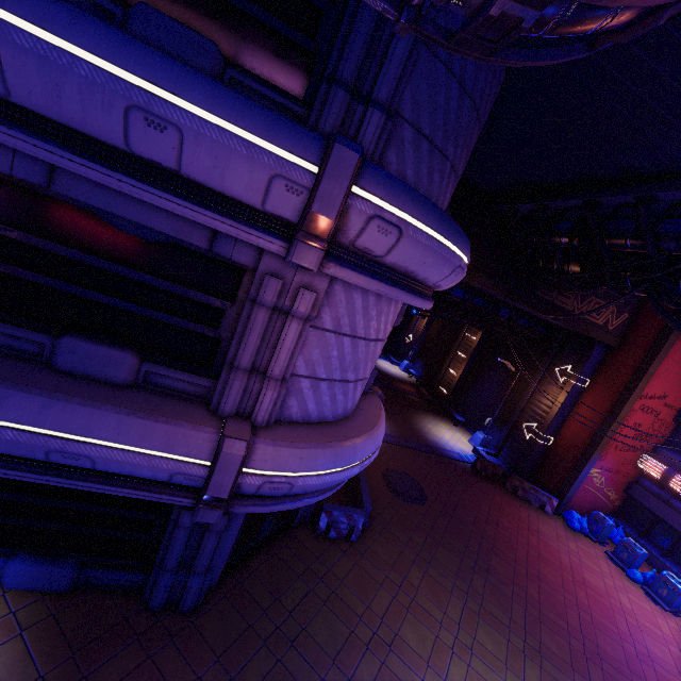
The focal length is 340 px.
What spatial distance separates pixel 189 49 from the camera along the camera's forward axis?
4.51 metres

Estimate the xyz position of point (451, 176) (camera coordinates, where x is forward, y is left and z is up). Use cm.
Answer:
(668, -218, 323)

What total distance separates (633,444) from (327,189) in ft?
72.2

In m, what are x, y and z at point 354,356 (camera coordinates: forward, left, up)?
(7.05, -0.30, -0.34)

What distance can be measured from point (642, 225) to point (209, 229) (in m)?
10.6

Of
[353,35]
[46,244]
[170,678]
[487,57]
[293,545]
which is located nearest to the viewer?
[487,57]

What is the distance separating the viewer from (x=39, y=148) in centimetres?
406

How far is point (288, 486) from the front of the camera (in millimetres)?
6078

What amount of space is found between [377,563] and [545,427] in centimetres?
1394

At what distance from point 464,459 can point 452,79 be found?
19262mm

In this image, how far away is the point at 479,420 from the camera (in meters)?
25.2

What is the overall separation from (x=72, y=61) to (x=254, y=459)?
5.56 m

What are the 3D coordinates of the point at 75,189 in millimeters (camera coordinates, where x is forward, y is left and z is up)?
(4918, 3834, 2175)

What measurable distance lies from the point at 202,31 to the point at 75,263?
3877 millimetres

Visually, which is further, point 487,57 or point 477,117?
point 477,117

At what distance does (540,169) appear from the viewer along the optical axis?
10281mm

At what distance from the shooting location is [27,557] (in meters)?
6.53

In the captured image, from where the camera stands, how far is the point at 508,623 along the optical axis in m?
10.3

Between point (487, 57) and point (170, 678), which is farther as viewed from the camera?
point (170, 678)

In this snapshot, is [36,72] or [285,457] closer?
[36,72]

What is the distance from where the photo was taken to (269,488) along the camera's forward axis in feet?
19.5

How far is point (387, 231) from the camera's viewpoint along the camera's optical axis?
16.4 feet

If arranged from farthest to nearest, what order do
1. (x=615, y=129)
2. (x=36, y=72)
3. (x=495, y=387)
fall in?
1. (x=495, y=387)
2. (x=615, y=129)
3. (x=36, y=72)
